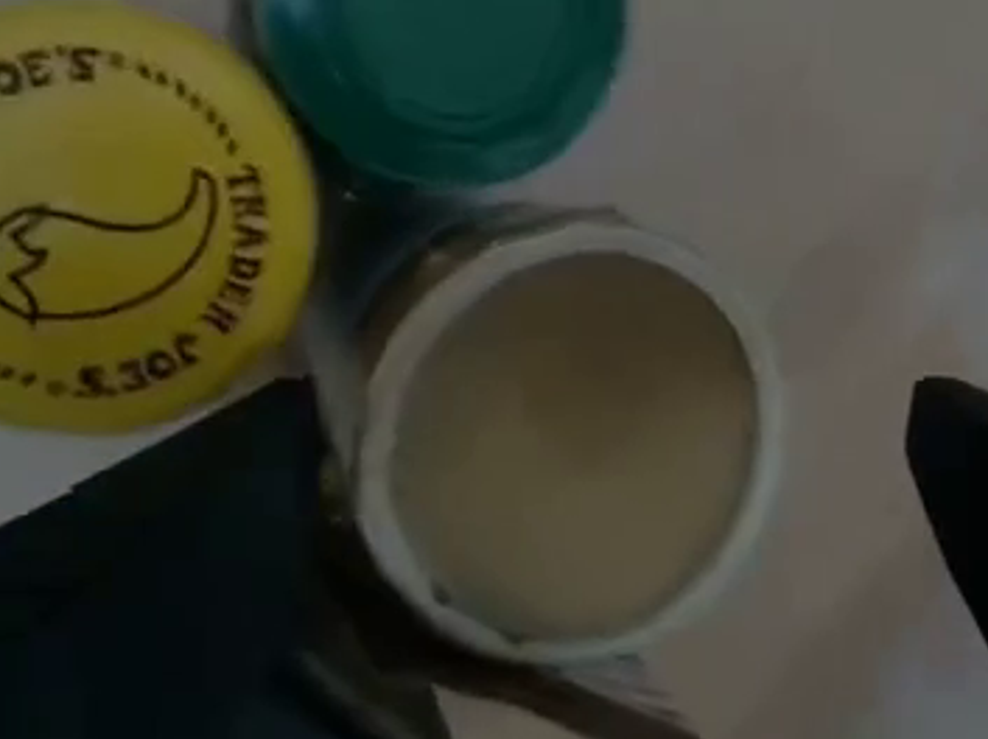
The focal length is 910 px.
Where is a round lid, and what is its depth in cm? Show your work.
Location: (76, 186)
Edges: (75, 1), (75, 429)
Span in pixels = 429 - 1 = 428 px
True span ≈ 4.7 cm
Depth = focal length × true span / span in pixels = 910 × 4.7 / 428 = 10.0 cm
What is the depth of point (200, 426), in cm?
8.8
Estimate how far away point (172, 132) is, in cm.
9.8
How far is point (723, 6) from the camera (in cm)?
23.6
